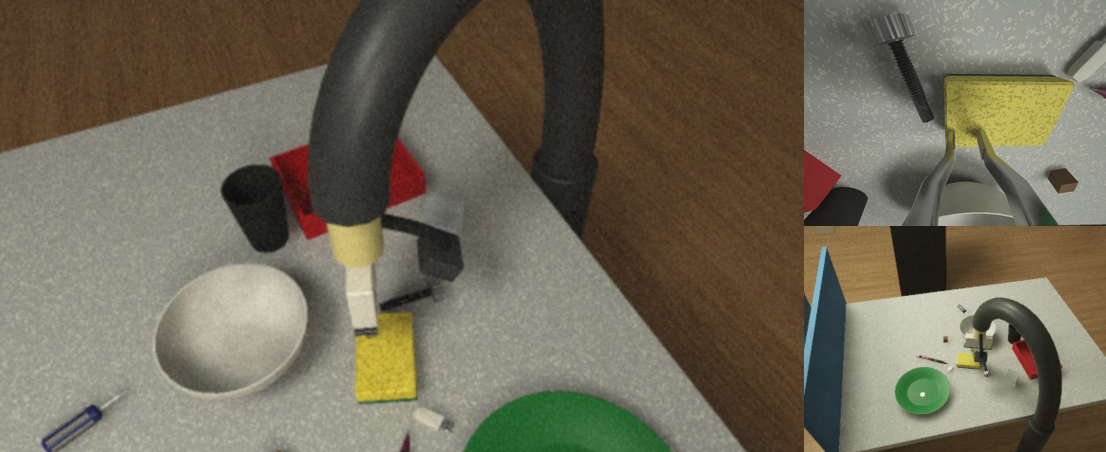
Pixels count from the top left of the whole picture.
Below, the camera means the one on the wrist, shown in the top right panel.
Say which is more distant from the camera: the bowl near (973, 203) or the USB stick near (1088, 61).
The bowl
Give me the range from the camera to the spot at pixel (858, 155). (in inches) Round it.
6 inches
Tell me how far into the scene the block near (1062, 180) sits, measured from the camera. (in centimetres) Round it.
17 centimetres
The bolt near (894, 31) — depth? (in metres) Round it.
0.07 metres
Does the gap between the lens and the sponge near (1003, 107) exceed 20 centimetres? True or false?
False
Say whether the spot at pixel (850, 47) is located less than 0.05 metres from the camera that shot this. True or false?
False
